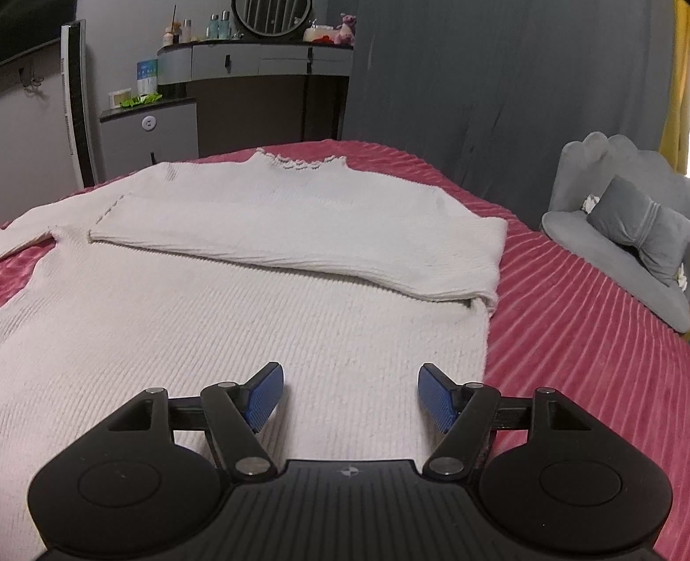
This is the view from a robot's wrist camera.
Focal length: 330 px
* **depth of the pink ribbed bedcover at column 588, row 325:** 242 millimeters
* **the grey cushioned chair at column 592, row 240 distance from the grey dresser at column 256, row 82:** 1691 millimeters
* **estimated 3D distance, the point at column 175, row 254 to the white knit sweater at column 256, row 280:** 87 millimeters
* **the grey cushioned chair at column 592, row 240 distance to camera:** 600 millimeters
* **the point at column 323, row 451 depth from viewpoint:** 146 millimeters
